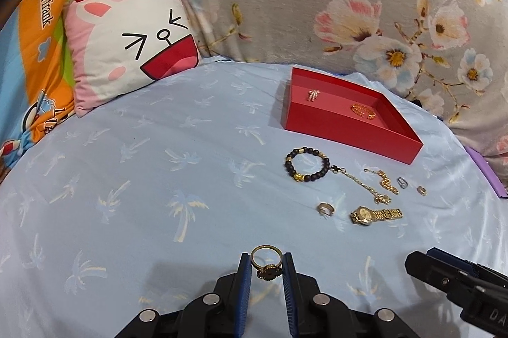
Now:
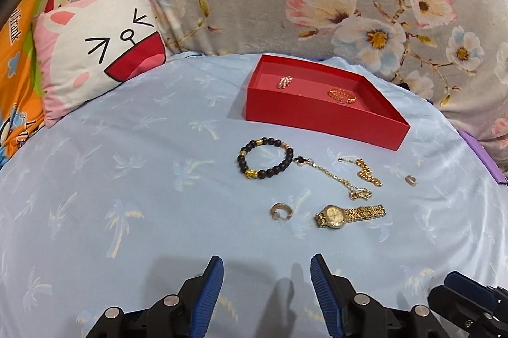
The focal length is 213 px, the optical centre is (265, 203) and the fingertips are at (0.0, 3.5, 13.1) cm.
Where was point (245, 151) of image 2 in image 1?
[291, 157]
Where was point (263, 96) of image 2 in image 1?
[301, 109]
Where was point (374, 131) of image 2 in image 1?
[391, 146]
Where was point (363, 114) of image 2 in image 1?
[383, 131]
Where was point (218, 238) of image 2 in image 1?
[276, 228]
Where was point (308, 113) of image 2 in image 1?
[339, 128]
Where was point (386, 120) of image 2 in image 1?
[402, 137]
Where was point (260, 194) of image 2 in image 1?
[307, 194]
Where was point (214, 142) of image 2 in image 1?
[261, 147]
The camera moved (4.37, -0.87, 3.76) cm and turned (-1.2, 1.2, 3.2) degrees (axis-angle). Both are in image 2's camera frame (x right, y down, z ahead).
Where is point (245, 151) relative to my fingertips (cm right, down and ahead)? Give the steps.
In image 1: (291, 157)
Lens distortion: small
Corrected for the turn = (291, 157) rotated by (1.2, -1.2, -3.2) degrees = (284, 151)
Shift in x = 284 − 245 = 39 px
Pixels from centre = 284 − 265 = 19 px
Depth = (focal length × move right − pixels from centre × move ahead) ÷ shift = (213 × 4.37 − 19 × 3.76) ÷ 39 = (930.81 − 71.44) ÷ 39 = 859.37 ÷ 39 = 22.0 cm
Right of the camera ≈ -2.1 cm
Down from the camera ≈ -5.6 cm
Offset = (right, down, depth) − fingertips = (-2.1, -5.6, 22.0) − (0.0, 3.5, 13.1) = (-2.1, -9.1, 8.9) cm
Would the fingertips close on that exact spot? no
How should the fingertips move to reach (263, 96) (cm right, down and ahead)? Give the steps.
In image 1: (301, 109)
Lens distortion: too large to triangulate
Depth by eye ≈ 24.2 cm
Right of the camera ≈ -0.3 cm
Down from the camera ≈ -13.5 cm
Offset = (right, down, depth) − fingertips = (-0.3, -13.5, 24.2) − (0.0, 3.5, 13.1) = (-0.3, -17.0, 11.1) cm
Would the fingertips close on that exact spot? no
